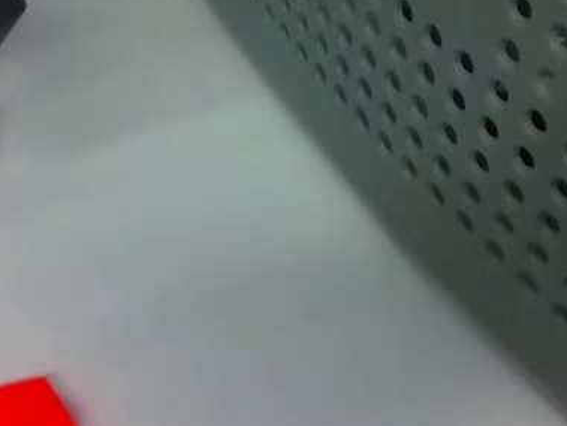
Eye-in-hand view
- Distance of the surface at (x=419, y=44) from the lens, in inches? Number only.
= 7.7
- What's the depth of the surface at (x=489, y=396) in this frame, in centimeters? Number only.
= 23.0
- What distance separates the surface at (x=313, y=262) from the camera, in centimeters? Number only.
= 25.5
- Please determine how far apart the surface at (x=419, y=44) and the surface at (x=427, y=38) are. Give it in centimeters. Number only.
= 0.3
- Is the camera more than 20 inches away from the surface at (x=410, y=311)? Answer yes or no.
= no
